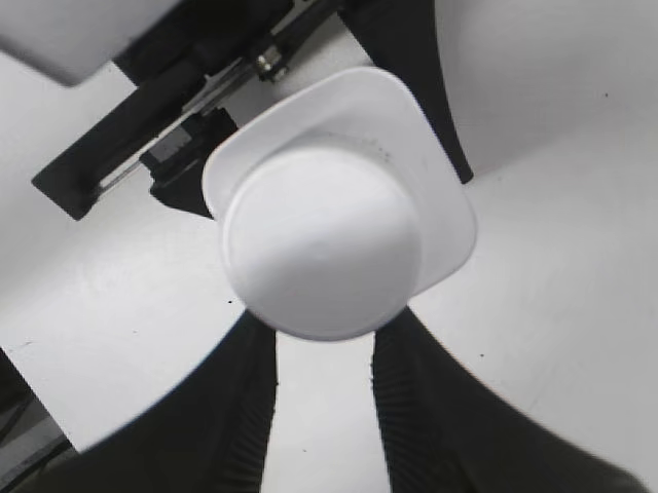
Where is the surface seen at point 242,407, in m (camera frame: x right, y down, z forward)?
(-0.013, 0.027, 0.076)

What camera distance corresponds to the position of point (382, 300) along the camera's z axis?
0.097 meters

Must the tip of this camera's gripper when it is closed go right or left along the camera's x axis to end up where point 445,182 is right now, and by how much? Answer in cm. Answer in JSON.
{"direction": "right", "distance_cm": 2.8}

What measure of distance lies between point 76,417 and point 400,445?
241mm

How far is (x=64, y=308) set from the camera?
0.253 metres

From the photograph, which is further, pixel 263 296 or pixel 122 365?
pixel 122 365

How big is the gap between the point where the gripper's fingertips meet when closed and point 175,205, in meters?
0.063

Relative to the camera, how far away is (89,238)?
24.0 cm

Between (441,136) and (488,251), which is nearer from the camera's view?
(441,136)

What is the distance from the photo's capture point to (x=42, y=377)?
0.267 meters

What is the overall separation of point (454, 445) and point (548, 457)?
11mm

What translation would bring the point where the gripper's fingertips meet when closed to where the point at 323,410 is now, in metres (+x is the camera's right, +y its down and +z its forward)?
(-0.003, 0.064, 0.126)

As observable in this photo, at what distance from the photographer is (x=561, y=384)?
0.225m

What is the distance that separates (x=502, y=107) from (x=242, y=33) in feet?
0.392

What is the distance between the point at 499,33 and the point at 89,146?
0.490 feet

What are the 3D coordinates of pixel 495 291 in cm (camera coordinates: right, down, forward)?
(7.1, 2.8, 21.8)

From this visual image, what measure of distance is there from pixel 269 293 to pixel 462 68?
0.139 m

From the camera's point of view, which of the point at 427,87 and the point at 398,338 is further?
the point at 427,87

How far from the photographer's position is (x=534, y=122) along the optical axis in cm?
19.8

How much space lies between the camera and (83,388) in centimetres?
26.5

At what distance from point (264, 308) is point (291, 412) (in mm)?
168

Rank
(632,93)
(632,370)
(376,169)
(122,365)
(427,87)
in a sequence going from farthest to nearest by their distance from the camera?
(122,365) > (632,370) > (632,93) > (427,87) > (376,169)

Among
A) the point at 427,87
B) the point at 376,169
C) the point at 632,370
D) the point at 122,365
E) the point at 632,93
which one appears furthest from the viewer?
the point at 122,365

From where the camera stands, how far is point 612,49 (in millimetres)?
187

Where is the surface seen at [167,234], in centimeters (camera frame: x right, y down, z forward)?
(-7.6, 0.4, 23.4)

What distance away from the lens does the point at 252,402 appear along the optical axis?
8.5 centimetres

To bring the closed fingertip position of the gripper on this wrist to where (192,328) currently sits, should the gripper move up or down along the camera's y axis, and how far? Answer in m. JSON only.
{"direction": "down", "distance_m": 0.024}
